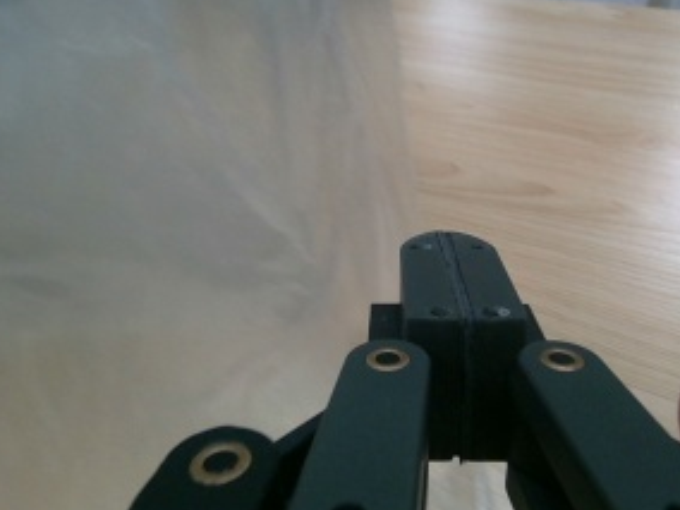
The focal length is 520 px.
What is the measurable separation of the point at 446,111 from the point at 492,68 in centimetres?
6.2

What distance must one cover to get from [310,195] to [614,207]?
0.468 feet

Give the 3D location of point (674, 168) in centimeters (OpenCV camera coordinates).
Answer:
(16.8, -4.3, 24.2)

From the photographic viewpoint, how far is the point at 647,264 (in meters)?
0.205

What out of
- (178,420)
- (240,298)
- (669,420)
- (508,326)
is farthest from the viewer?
(240,298)

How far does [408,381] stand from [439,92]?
29.4 cm

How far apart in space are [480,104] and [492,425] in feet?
0.882

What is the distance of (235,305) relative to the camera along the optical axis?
8.67 inches

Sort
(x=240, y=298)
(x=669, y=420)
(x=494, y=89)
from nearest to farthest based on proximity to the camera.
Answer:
(x=669, y=420)
(x=240, y=298)
(x=494, y=89)

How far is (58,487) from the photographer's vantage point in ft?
0.616

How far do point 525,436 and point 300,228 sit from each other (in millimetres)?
170

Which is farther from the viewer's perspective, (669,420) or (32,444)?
(32,444)

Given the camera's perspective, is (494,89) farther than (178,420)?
Yes

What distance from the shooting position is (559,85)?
313 mm

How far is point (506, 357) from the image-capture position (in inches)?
3.03

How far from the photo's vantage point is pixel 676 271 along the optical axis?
0.654 ft

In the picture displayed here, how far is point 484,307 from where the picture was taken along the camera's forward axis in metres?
0.080

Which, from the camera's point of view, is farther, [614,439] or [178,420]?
[178,420]

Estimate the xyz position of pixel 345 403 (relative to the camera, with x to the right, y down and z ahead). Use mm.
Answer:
(1, 18, 63)

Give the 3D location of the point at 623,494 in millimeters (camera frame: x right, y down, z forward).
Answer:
(27, 22, 46)

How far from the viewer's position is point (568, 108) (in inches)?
11.55

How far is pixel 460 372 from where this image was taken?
0.079m

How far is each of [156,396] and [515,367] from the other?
0.164 meters
